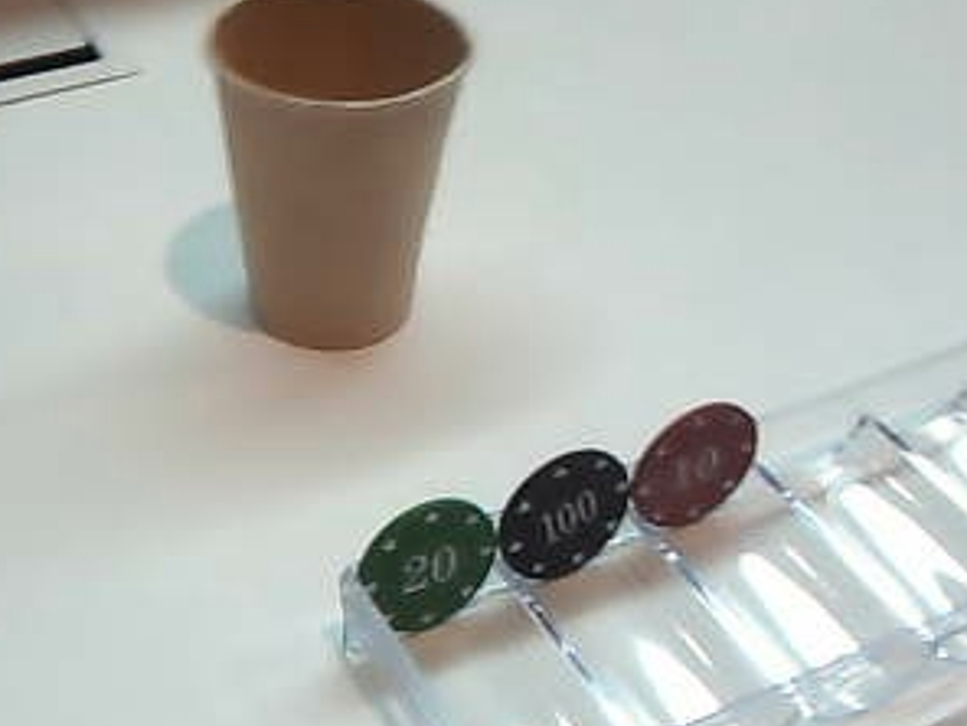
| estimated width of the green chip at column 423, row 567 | 3.3 cm |
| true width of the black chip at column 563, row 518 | 3.8 cm |
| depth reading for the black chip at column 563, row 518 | 37.3 cm |
